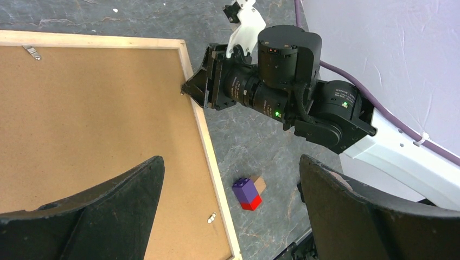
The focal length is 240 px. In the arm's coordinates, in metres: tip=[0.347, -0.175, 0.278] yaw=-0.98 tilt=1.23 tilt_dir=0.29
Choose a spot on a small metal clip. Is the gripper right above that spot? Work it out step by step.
Small metal clip: at (27, 47)
Going straight down, the gripper lands at: (120, 176)
Gap right in the image ~ -0.129 m
Gap up in the image ~ 0.156 m
Image right, in the arm's axes = (cos(yaw), sin(yaw)) = (cos(-0.98), sin(-0.98)) = (0.557, -0.830)
Image up, in the arm's axes = (-sin(yaw), cos(yaw)) = (0.830, 0.557)
Move = gap right * image right + gap up * image up = -0.129 * (0.557, -0.830) + 0.156 * (0.830, 0.557) = (0.058, 0.194) m
Goal = tip + move = (0.347, -0.175) + (0.058, 0.194) = (0.405, 0.019) m
Distance to move = sqrt(0.058**2 + 0.194**2) = 0.202 m
Lined up (within 0.02 m)? 0.202 >= 0.02, so no
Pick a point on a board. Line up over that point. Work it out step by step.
Board: at (98, 114)
Going straight down, the gripper lands at: (120, 176)
Gap right in the image ~ -0.040 m
Gap up in the image ~ 0.087 m
Image right, in the arm's axes = (cos(yaw), sin(yaw)) = (cos(-0.98), sin(-0.98)) = (0.557, -0.830)
Image up, in the arm's axes = (-sin(yaw), cos(yaw)) = (0.830, 0.557)
Move = gap right * image right + gap up * image up = -0.040 * (0.557, -0.830) + 0.087 * (0.830, 0.557) = (0.050, 0.082) m
Goal = tip + move = (0.347, -0.175) + (0.050, 0.082) = (0.397, -0.093) m
Distance to move = sqrt(0.050**2 + 0.082**2) = 0.096 m
Lined up before moving (within 0.02 m)? 0.096 >= 0.02, so no
